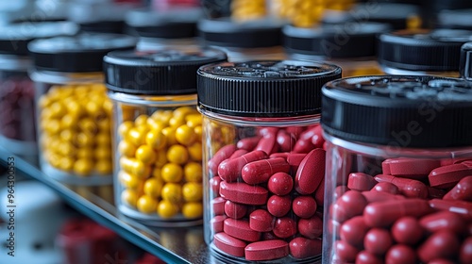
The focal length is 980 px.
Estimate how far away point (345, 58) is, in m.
0.45
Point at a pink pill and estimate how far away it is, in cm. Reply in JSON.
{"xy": [394, 211], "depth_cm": 29.9}
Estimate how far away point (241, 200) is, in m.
0.35
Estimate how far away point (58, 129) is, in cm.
47.6
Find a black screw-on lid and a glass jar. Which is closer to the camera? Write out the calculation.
Black screw-on lid: pixel (263, 87), depth ≈ 33.8 cm
Glass jar: pixel (157, 134), depth ≈ 39.5 cm
Compare the depths: 33.8 < 39.5
Closer to the camera: black screw-on lid
